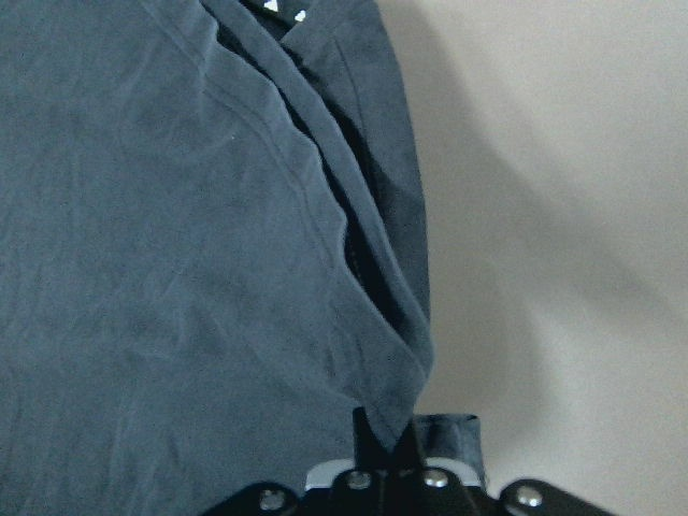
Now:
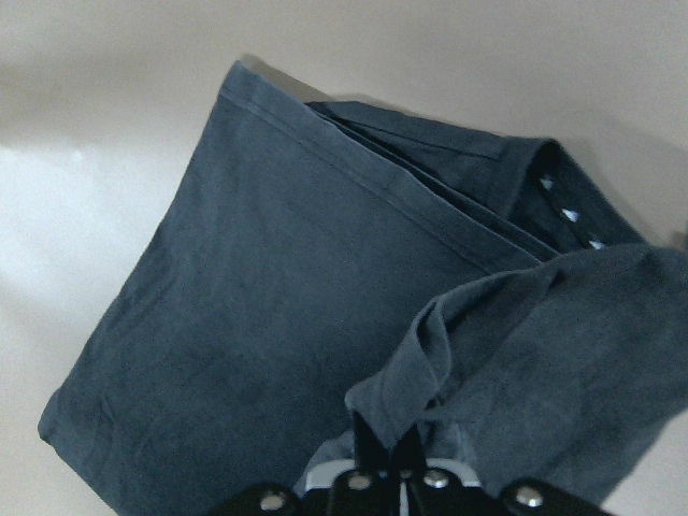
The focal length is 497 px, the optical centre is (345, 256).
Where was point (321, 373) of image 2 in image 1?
out of view
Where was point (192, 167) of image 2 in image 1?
out of view
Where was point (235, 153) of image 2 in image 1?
out of view
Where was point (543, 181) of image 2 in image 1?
out of view
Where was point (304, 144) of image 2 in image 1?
out of view
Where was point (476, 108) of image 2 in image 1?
out of view
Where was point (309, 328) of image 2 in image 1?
out of view
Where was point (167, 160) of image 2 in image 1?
out of view
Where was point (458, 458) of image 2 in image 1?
on the gripper
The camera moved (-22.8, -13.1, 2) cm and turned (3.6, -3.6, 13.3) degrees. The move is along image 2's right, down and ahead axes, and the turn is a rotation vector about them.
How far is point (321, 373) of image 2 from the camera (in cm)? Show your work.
In image 1: out of view, so can't triangulate
Depth by eye ≈ 29.4 cm
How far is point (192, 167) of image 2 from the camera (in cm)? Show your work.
In image 1: out of view, so can't triangulate
Depth by eye ≈ 33.4 cm
